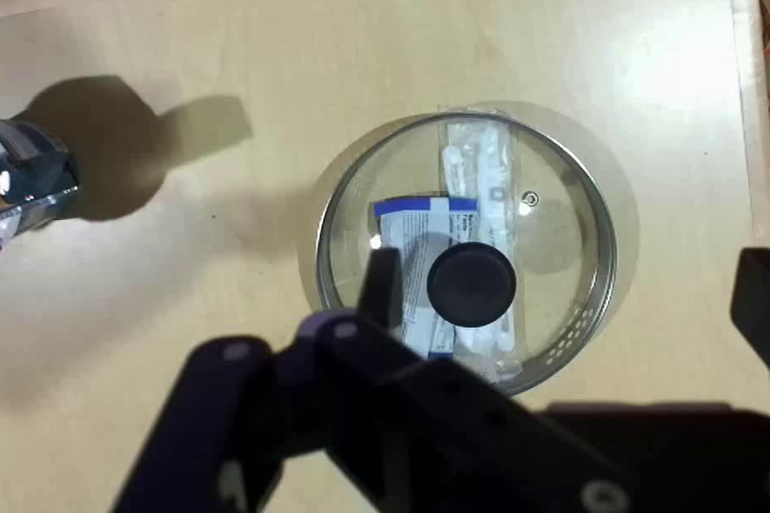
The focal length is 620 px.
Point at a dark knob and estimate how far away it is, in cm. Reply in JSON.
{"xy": [472, 284], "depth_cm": 37.0}
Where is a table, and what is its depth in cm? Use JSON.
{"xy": [126, 346], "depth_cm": 45.8}
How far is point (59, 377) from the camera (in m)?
0.460
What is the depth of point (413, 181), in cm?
44.3
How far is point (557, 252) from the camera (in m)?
0.456
